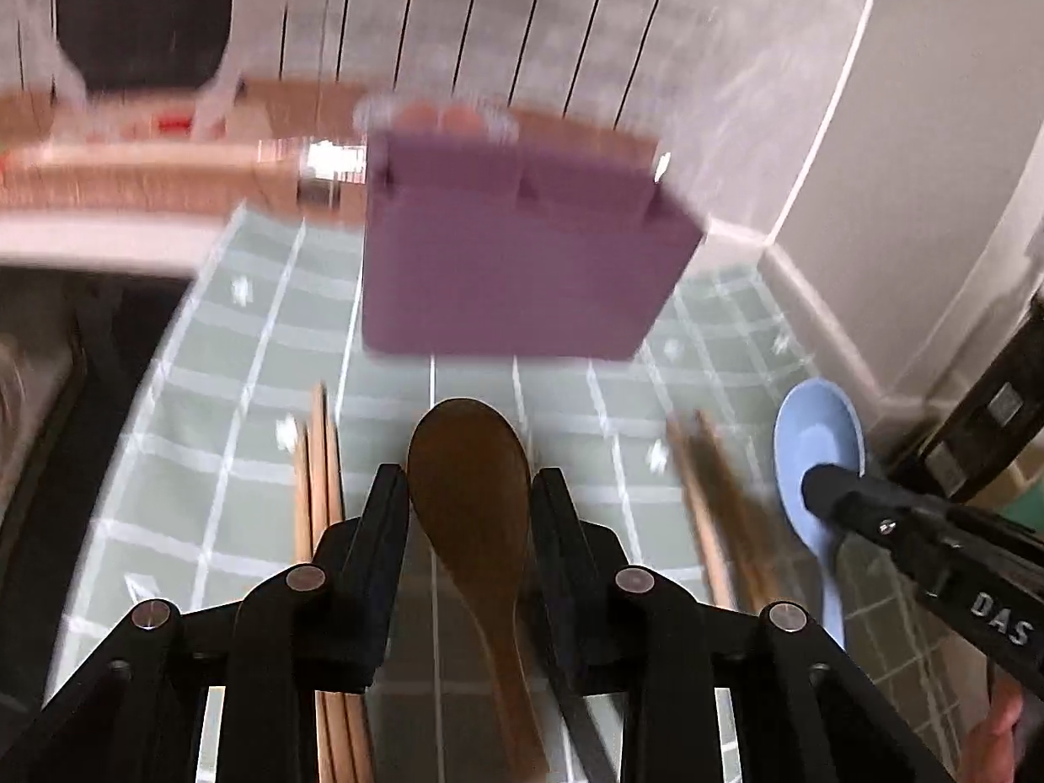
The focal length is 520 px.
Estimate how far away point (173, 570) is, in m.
0.178
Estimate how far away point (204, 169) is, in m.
0.341
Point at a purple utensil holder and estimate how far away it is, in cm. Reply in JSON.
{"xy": [495, 248], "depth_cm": 25.3}
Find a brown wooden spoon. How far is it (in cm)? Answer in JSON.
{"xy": [467, 461], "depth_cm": 14.0}
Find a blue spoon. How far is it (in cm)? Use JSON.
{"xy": [818, 427], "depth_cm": 16.1}
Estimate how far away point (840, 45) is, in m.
0.288
